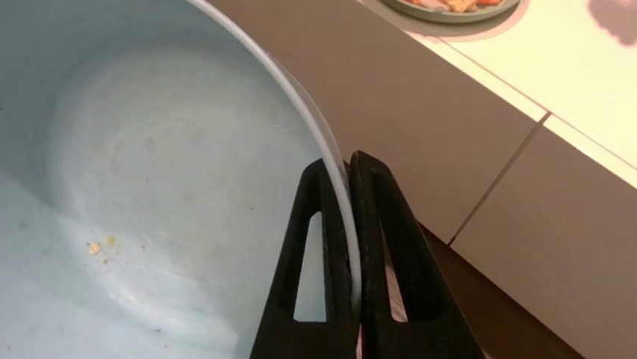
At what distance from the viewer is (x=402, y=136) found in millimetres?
624

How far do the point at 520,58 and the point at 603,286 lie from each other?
0.862 ft

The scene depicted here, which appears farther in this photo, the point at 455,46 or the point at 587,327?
the point at 587,327

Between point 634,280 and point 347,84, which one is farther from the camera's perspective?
point 347,84

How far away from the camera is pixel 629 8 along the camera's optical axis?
54.6 centimetres

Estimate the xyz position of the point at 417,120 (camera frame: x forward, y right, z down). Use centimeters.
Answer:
(58.3, 11.7, -7.0)

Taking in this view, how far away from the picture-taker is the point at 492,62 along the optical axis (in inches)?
19.28

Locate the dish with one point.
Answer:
(73, 202)

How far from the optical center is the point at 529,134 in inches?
18.67

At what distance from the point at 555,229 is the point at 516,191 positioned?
59mm

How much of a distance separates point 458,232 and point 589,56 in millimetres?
277

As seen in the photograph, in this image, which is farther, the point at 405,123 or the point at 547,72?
the point at 405,123

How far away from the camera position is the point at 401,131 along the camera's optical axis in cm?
61.9

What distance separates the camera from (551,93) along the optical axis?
47.4 cm

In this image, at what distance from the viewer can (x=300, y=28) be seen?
0.640 meters

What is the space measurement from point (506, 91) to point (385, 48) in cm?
14.2

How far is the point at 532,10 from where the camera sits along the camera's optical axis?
0.533m

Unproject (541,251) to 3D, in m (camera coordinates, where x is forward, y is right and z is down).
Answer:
(0.568, 0.260, 0.085)
